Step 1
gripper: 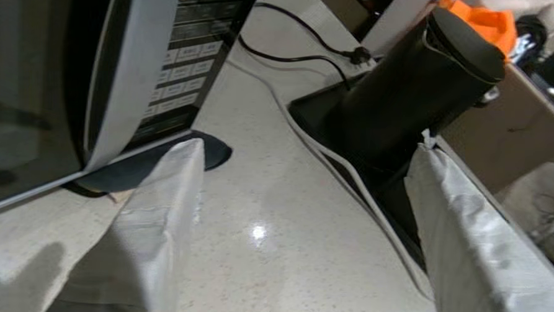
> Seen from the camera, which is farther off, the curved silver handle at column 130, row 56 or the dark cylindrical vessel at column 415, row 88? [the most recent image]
The dark cylindrical vessel is further.
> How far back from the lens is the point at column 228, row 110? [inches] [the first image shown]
It's roughly 20.0 inches from the lens.
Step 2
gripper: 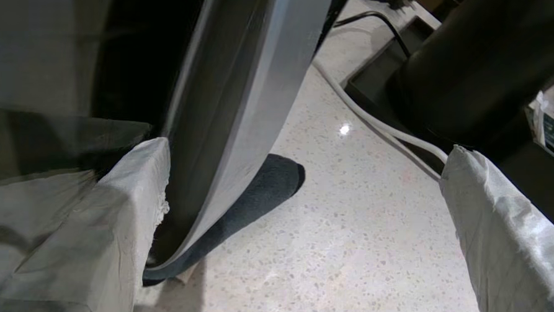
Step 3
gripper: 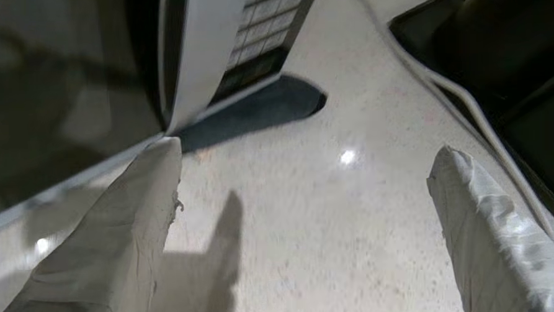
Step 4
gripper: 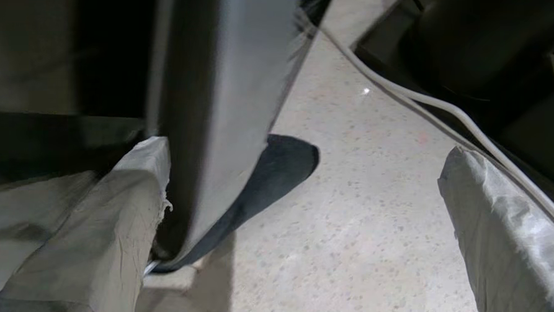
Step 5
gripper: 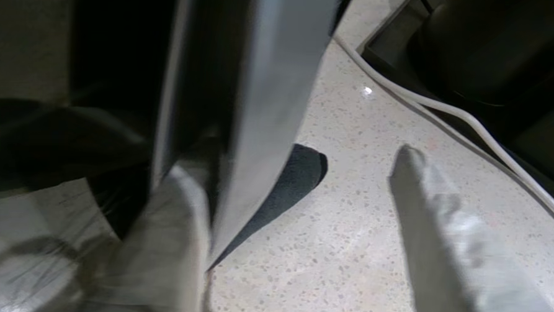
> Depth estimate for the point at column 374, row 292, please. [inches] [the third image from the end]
Close to 12.8 inches.
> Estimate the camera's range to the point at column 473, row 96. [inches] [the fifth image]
Estimated at 16.6 inches.
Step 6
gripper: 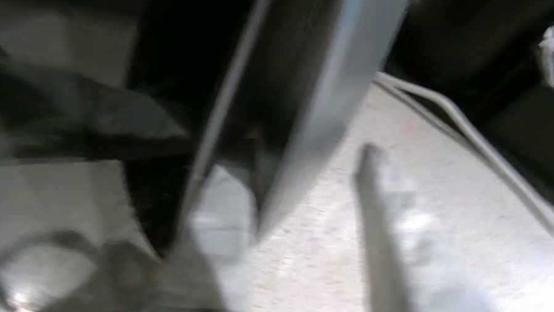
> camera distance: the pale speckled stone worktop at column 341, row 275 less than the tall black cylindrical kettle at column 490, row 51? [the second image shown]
yes
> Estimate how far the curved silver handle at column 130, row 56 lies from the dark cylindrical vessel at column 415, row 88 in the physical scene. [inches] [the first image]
I'd say 14.0 inches.
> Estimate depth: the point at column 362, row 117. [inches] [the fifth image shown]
About 14.9 inches.
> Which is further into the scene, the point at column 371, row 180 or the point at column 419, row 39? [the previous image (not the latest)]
It's the point at column 419, row 39.
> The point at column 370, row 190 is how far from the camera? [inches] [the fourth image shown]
Around 13.6 inches.
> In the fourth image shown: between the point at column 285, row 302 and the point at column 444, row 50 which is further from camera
The point at column 444, row 50 is the more distant one.
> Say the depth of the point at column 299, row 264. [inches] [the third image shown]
Its depth is about 12.5 inches.
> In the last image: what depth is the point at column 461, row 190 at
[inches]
15.3 inches, roughly.
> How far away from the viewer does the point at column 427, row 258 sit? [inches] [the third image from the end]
12.8 inches, roughly.
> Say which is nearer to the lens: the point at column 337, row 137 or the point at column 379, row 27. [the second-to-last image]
the point at column 337, row 137
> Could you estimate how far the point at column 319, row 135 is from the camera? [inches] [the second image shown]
Close to 15.5 inches.
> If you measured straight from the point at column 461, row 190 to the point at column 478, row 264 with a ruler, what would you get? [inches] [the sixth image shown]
Roughly 2.9 inches in a straight line.
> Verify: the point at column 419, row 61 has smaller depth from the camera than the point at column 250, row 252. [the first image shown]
no
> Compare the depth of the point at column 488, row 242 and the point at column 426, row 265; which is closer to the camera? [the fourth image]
The nearer one is the point at column 488, row 242.
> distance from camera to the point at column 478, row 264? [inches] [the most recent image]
Somewhere near 13.8 inches.
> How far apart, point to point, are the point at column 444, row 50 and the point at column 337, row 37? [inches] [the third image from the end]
Around 4.4 inches, point to point.
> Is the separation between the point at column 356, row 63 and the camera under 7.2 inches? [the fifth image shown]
no
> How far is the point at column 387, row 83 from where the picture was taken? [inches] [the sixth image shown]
That's 16.5 inches.
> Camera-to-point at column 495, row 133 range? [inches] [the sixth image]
Around 16.1 inches.
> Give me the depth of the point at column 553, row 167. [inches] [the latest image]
That's 15.6 inches.
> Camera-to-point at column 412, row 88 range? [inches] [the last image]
It's roughly 16.1 inches from the lens.
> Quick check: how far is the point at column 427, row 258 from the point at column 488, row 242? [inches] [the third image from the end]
~9.6 inches
